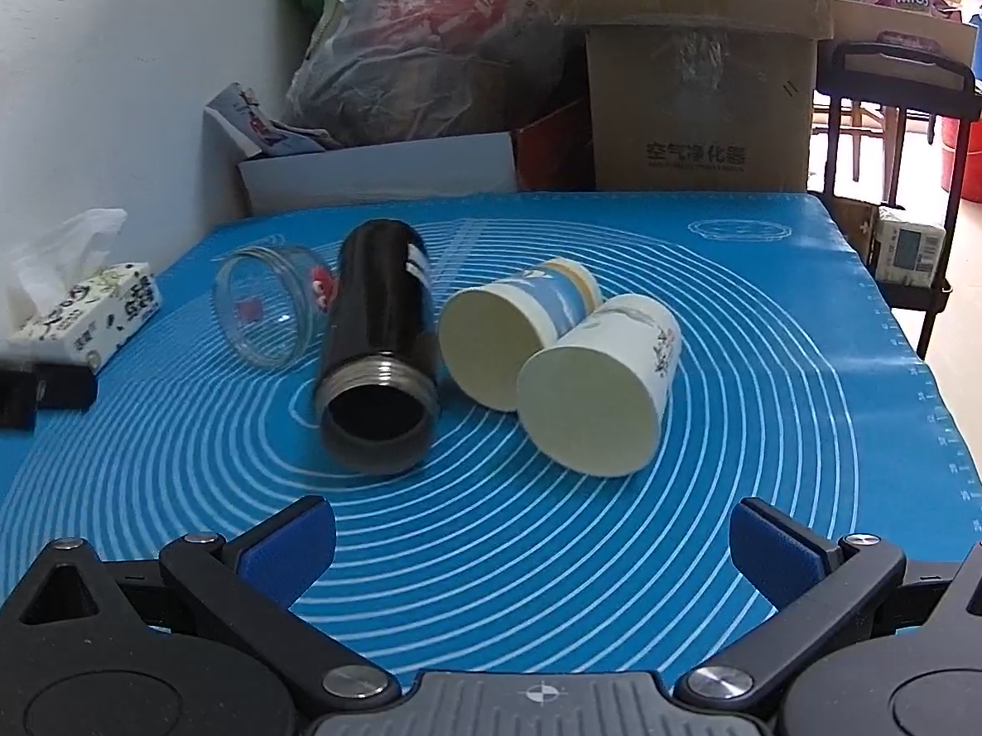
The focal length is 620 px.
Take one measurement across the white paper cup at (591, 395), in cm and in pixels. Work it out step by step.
Actual span ≈ 8.9 cm
Opposite edges: (575, 470), (614, 297)
Apparent span = √((614 − 575)² + (470 − 297)²) = 177 px
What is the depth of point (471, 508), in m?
0.279
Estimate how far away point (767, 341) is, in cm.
36.8
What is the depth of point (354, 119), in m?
0.657
